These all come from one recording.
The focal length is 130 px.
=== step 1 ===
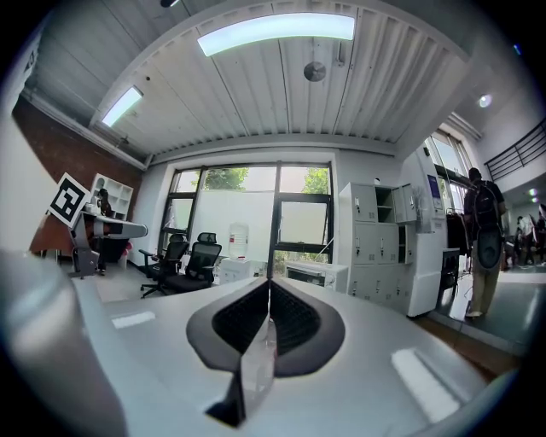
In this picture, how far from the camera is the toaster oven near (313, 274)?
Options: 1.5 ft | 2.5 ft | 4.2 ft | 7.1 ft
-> 2.5 ft
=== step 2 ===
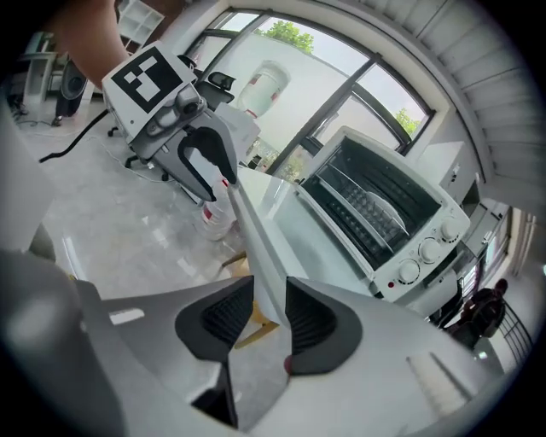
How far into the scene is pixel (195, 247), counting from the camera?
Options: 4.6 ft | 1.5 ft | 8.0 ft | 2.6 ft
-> 2.6 ft
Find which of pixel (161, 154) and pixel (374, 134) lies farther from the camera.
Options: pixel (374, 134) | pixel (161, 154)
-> pixel (374, 134)
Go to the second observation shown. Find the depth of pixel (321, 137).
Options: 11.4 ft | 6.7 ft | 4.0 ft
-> 4.0 ft
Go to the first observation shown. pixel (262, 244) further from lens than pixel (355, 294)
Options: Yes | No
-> Yes
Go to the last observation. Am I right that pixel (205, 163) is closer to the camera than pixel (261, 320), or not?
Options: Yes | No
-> No
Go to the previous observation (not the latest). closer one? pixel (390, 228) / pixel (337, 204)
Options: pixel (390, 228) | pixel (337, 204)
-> pixel (390, 228)
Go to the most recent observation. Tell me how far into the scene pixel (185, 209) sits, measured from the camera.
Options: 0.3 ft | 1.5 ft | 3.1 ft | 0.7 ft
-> 3.1 ft
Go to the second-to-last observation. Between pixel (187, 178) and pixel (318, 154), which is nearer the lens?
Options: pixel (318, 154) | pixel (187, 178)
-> pixel (318, 154)
